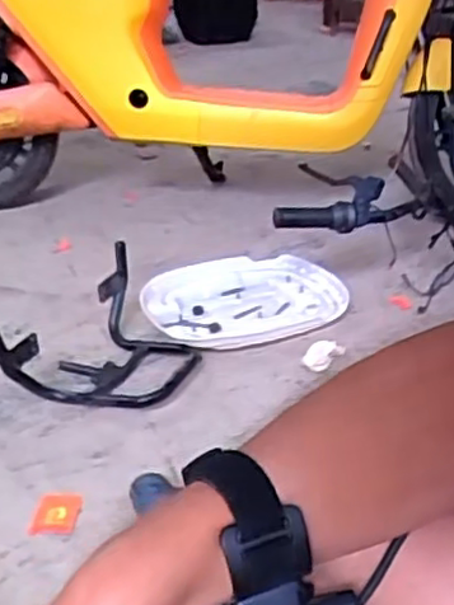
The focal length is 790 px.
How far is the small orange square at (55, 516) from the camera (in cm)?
99.4
